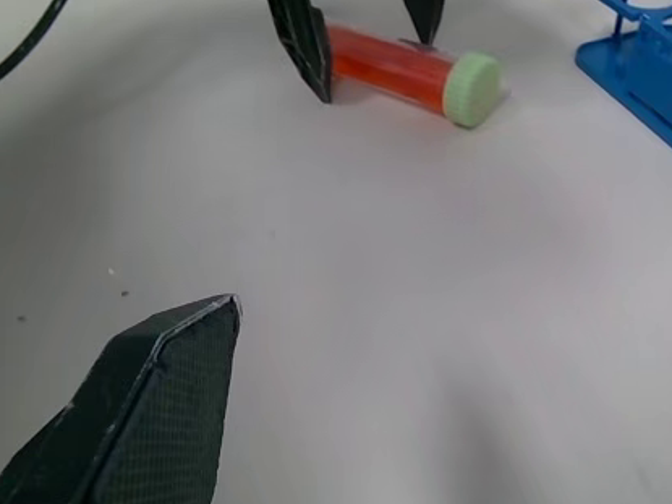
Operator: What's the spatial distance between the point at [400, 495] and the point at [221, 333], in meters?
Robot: About 0.111 m.
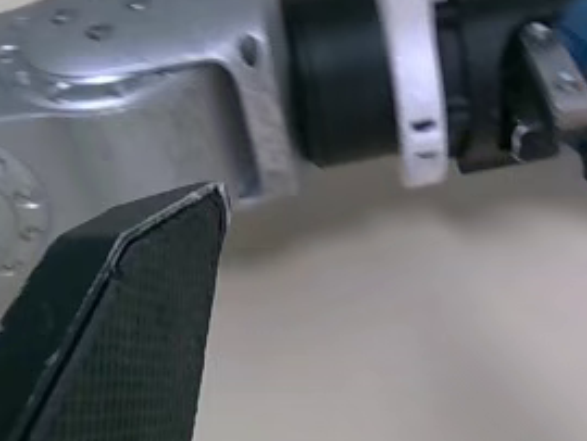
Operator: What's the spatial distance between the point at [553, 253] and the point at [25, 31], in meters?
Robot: About 0.159 m.
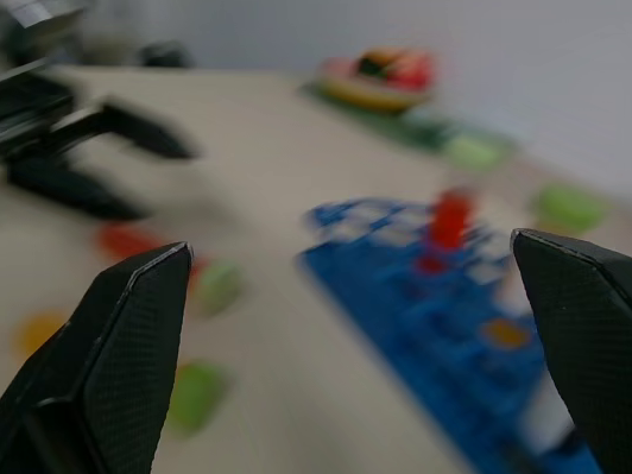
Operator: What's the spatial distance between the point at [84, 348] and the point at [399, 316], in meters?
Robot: About 0.223 m.
